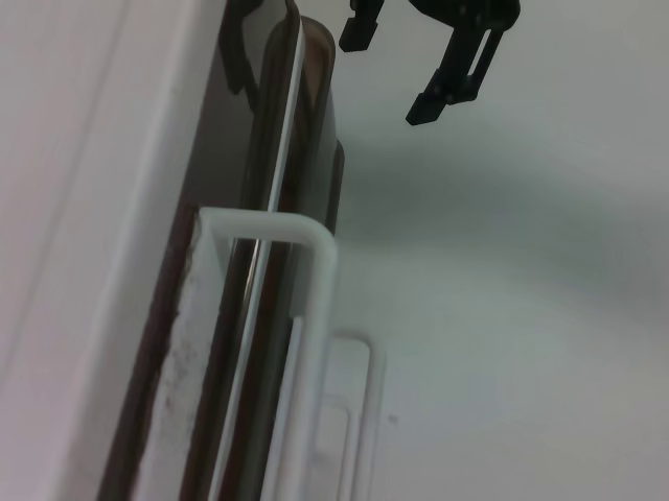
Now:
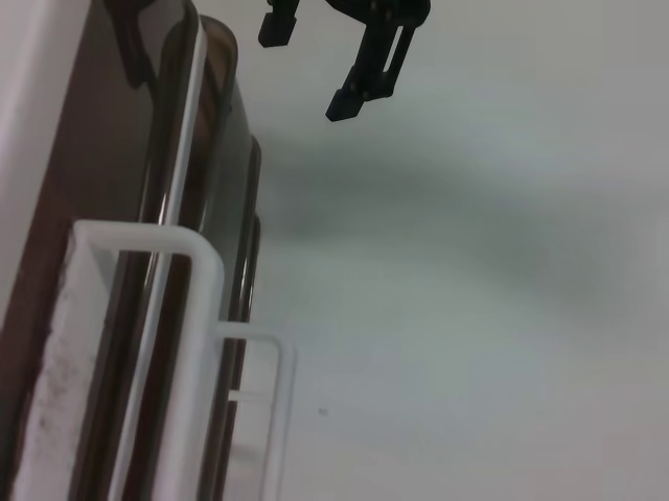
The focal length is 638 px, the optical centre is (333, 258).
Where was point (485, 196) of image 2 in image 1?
[567, 204]
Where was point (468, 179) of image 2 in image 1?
[550, 186]
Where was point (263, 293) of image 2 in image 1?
[341, 299]
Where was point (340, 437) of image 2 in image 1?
[419, 446]
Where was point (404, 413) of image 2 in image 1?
[484, 424]
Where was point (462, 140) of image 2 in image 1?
[543, 147]
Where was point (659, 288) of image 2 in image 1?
out of view
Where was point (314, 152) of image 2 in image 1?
[391, 160]
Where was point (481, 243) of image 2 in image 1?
[563, 252]
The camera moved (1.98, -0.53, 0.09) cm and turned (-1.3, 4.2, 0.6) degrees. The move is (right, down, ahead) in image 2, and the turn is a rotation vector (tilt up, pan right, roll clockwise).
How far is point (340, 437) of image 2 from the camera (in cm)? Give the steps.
In image 1: (419, 446)
Lens distortion: small
Without the rotation = (419, 446) rotated by (1.3, -4.2, -0.6) degrees = (373, 428)
Shift in x = 373 - 340 = 33 px
Pixels from centre = 373 - 333 = 40 px
Depth = (focal length * move right - pixels from centre * move ahead) / shift = (638 * 1.98 - 40 * 0.09) / 33 = (1263.24 - 3.6) / 33 = 1259.64 / 33 = 38.2 cm
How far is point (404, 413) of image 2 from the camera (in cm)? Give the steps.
In image 1: (484, 424)
Lens distortion: small
Without the rotation = (484, 424) rotated by (1.3, -4.2, -0.6) degrees = (436, 405)
Shift in x = 436 - 404 = 32 px
Pixels from centre = 436 - 333 = 103 px
Depth = (focal length * move right - pixels from centre * move ahead) / shift = (638 * 1.98 - 103 * 0.09) / 32 = (1263.24 - 9.27) / 32 = 1253.97 / 32 = 39.2 cm
